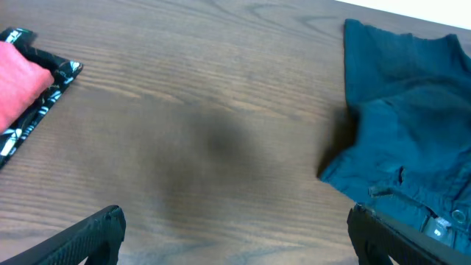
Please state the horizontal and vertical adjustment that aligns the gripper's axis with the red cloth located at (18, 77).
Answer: Left by 23.3 cm, up by 1.4 cm.
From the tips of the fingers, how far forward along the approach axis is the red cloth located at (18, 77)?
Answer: 18.1 cm.
